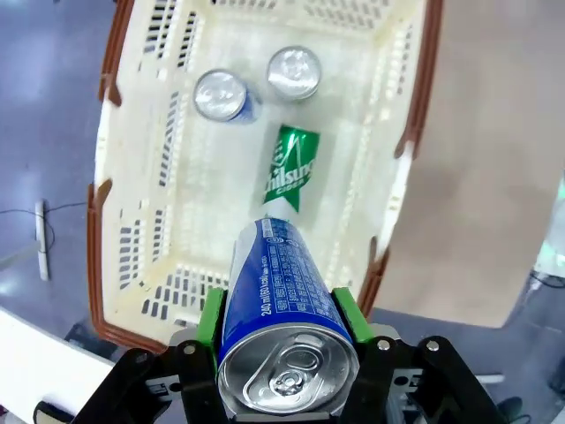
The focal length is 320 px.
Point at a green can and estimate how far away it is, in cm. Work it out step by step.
Position in the image: (291, 167)
Endpoints: (270, 169), (310, 178)
Size in pixels = sqrt((310 - 270)**2 + (178 - 169)**2) = 41 px
Real size ~ 5.0 cm
Distance = focal length * real size / size in pixels = 320 * 5.0 / 41 = 39.0 cm
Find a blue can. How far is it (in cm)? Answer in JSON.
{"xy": [281, 292], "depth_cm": 11.7}
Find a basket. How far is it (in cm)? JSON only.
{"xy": [109, 116], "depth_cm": 22.7}
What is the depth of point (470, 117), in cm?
38.2
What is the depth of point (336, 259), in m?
0.410
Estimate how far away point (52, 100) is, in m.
1.286
